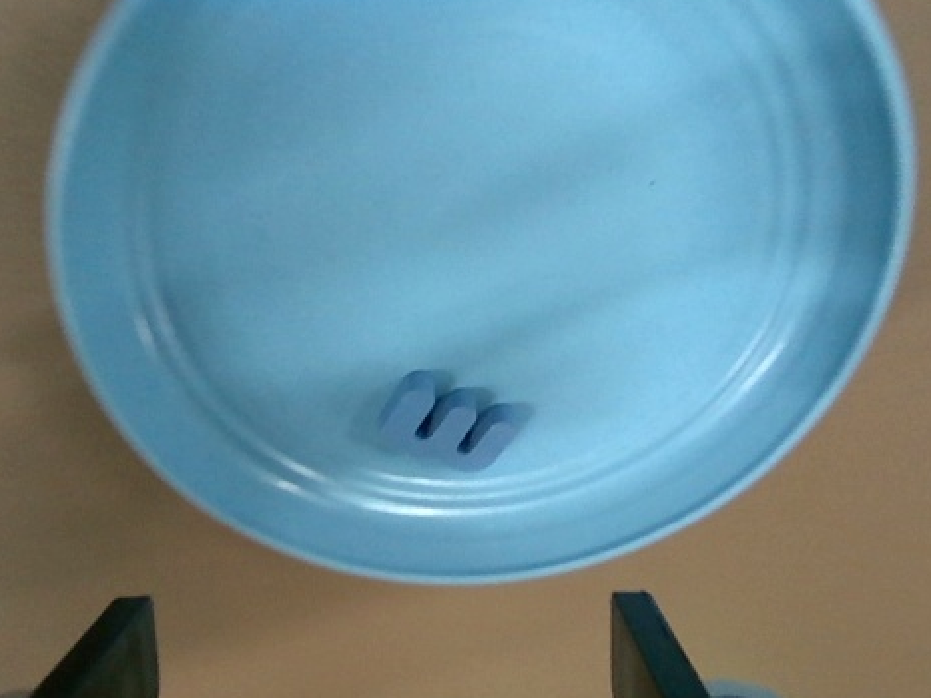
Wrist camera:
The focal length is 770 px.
Operator: For alignment with the blue plate at (537, 122), how should the TCP move across and up or down in its own frame?
Options: 0.03 meters left, then 0.10 meters up | 0.03 meters right, then 0.10 meters up | 0.03 meters right, then 0.10 meters down | 0.03 meters left, then 0.10 meters down
Robot: 0.03 meters right, then 0.10 meters up
Operator: What is the projected distance from the fingertips to the blue plate at (537, 122) along the approach direction?
Options: 0.03 meters | 0.06 meters
Robot: 0.03 meters
